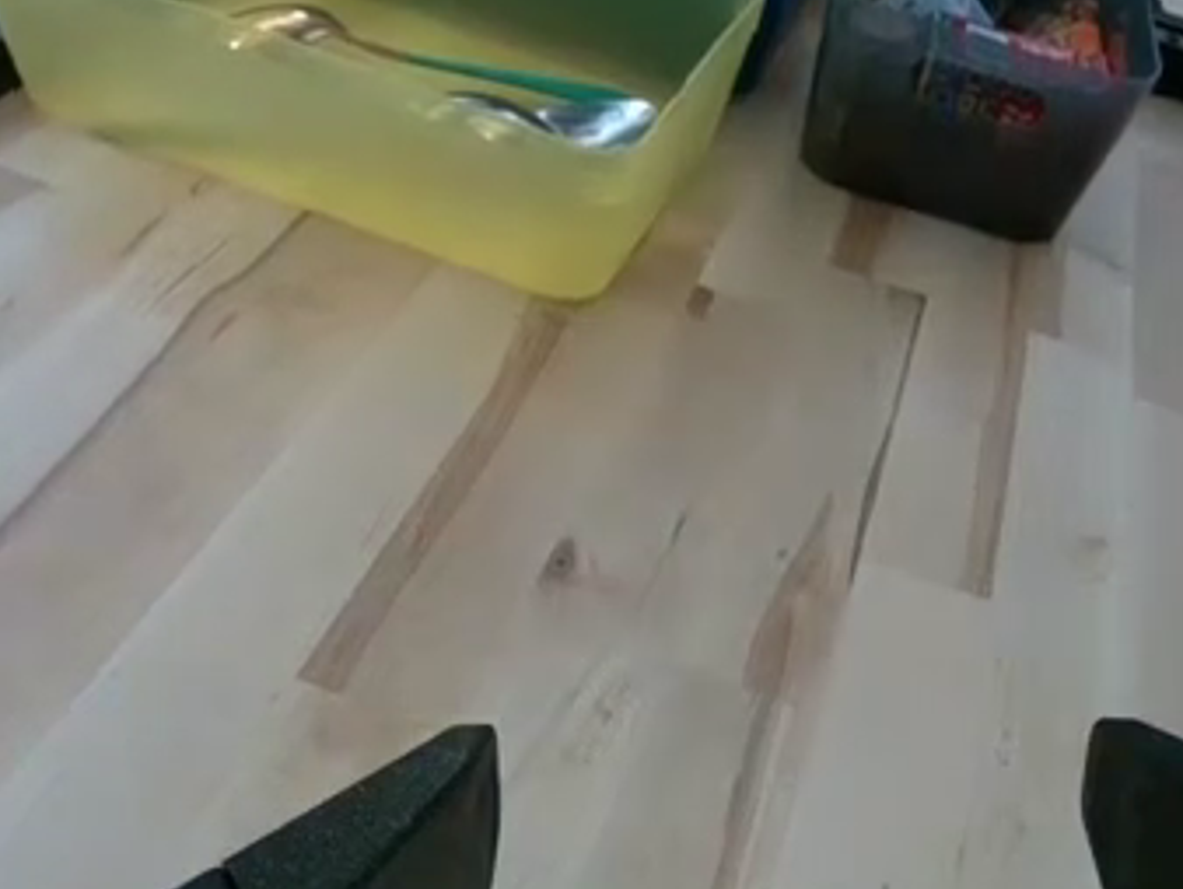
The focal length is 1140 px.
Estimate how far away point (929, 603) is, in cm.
35.1
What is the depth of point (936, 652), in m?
0.338
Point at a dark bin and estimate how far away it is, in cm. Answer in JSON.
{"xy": [960, 127], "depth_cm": 47.0}
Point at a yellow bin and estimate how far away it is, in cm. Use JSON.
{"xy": [330, 127], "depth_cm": 38.6}
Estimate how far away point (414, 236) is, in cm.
40.9
